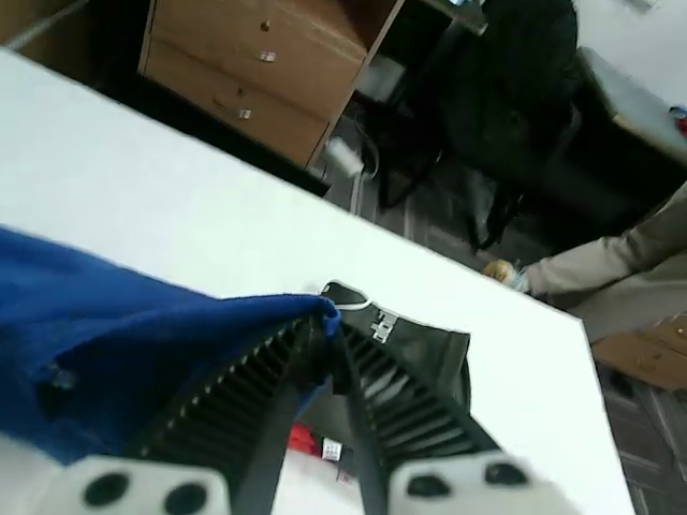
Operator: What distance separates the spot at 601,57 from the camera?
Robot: 7.3ft.
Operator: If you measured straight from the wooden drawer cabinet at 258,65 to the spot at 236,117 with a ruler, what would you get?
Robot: 0.7ft.
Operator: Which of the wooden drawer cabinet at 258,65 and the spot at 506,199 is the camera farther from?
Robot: The spot at 506,199.
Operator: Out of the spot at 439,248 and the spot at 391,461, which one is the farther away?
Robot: The spot at 439,248.
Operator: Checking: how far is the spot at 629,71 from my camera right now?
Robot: 7.4ft.
